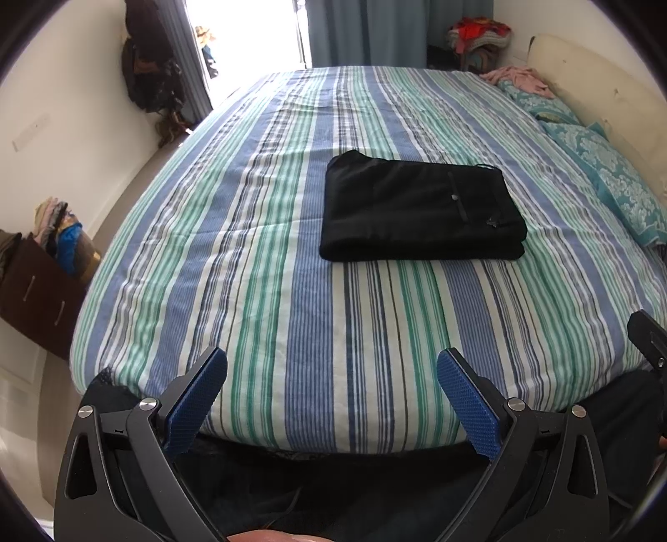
<question>Depth of the striped bed at <291, 313> from the viewer, in millimeters? No need to be exact. Leave out the unit.</question>
<answer>313</answer>
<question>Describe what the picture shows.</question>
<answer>A two-fingered gripper with blue pads faces a bed covered in a blue, green and white striped sheet, with a folded black fabric item lying on it and teal patterned pillows by the headboard.</answer>
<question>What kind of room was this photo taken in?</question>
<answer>A bedroom</answer>
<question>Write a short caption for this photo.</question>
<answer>Folded black fabric item on striped bedding</answer>
